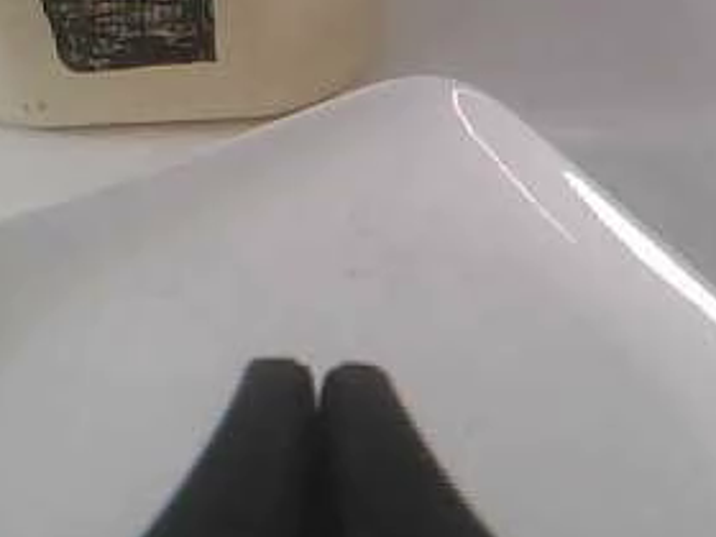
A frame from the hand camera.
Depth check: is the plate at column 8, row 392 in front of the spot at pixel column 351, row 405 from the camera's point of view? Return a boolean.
false
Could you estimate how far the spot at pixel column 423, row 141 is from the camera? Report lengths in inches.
about 15.6 inches
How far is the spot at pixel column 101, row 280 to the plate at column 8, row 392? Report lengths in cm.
about 4.3 centimetres
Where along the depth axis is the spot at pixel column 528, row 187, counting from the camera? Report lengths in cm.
about 37.9 centimetres
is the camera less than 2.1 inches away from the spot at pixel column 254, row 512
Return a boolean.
false
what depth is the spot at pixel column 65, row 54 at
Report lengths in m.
about 0.387 metres
